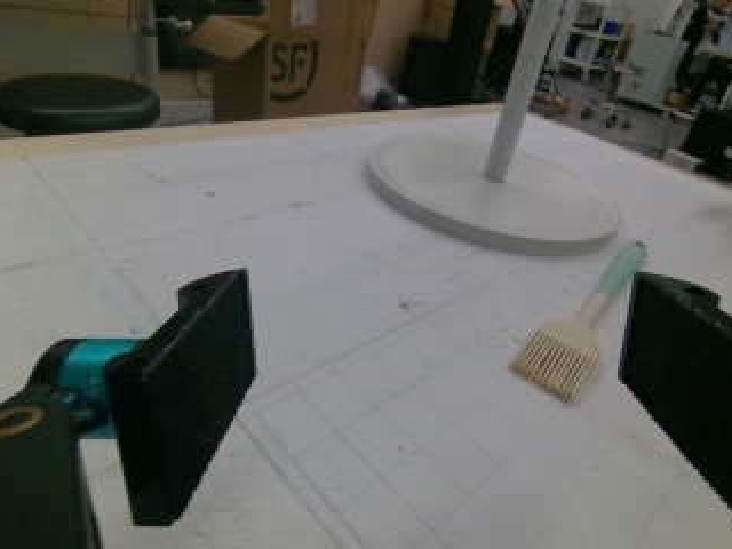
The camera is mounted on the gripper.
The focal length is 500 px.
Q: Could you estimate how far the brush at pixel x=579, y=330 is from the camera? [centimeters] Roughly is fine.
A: Approx. 25 centimeters.
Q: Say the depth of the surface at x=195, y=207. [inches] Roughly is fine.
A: Approx. 12 inches.
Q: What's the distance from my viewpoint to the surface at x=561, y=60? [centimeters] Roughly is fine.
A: Approx. 418 centimeters.
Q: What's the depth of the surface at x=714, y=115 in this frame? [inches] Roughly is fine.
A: Approx. 105 inches.
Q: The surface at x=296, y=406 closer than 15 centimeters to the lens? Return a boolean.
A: False
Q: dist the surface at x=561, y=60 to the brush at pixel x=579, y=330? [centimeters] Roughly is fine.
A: Approx. 463 centimeters.
